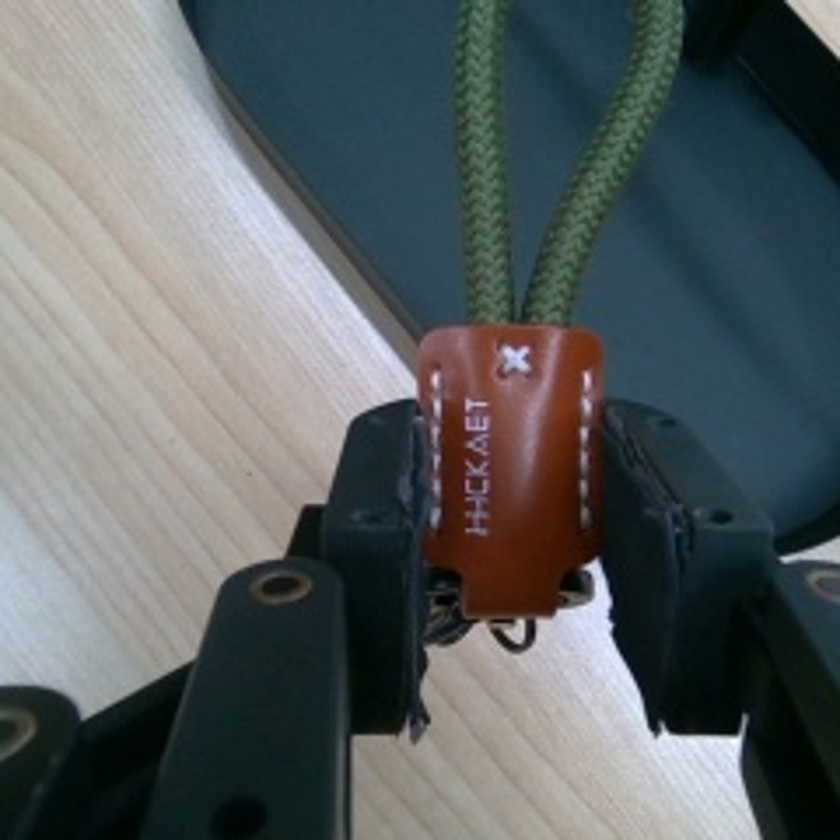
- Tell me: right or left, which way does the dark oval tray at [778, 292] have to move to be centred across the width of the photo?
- left
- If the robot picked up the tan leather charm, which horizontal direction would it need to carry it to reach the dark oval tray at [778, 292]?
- right
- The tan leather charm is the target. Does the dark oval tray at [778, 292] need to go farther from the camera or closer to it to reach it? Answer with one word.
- closer
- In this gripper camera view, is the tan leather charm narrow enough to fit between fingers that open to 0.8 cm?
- nope
